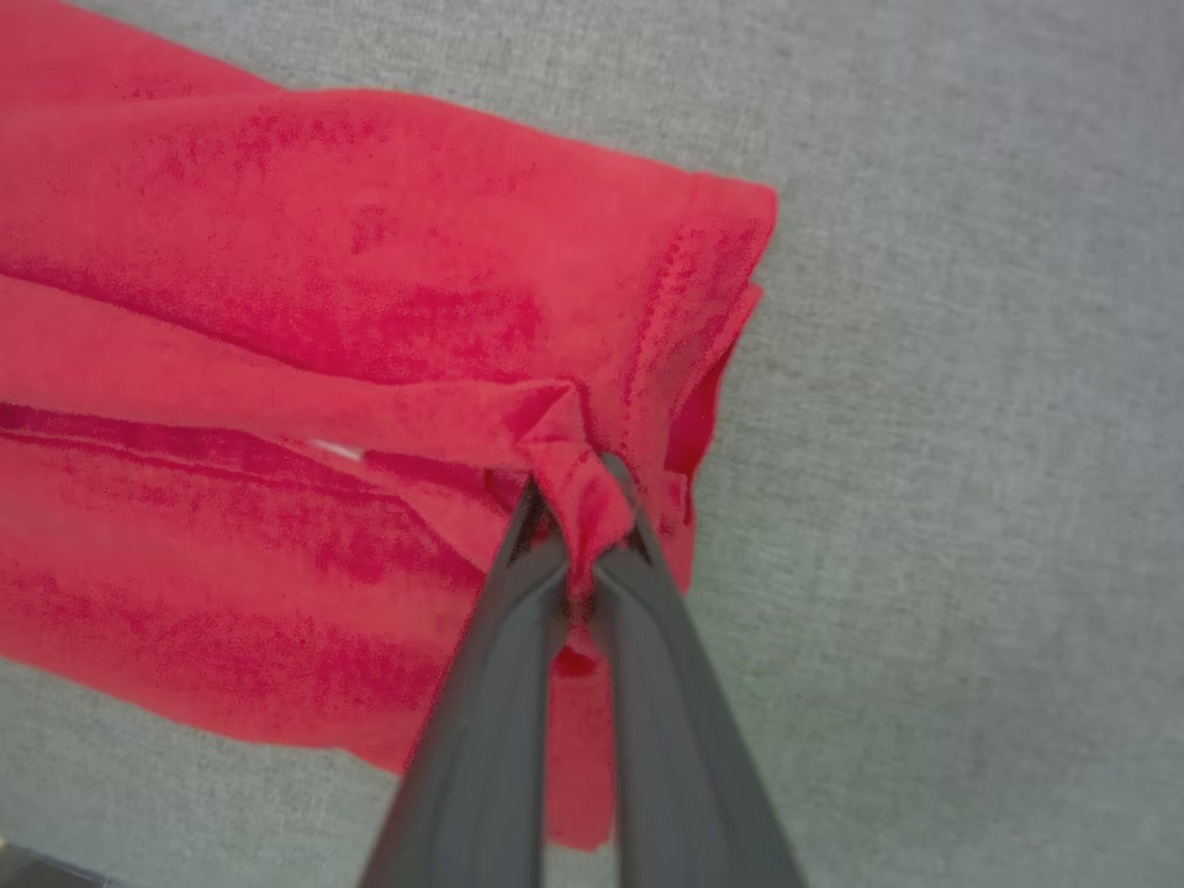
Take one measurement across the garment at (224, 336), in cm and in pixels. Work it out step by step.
Physical size ≈ 13.4 cm
Endpoints: (132, 701), (287, 91)
Size in the image = sqrt((287 - 132)^2 + (701 - 91)^2) = 629 px
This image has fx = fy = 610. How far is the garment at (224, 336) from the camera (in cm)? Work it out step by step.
Depth = focal length * physical size / size in the image = 610 * 13.4 / 629 = 13.0 cm
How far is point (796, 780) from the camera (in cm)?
13.3
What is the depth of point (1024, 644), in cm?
13.2
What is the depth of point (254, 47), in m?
0.131
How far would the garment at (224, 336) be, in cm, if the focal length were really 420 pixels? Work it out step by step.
Depth = focal length * physical size / size in the image = 420 * 13.4 / 629 = 8.9 cm
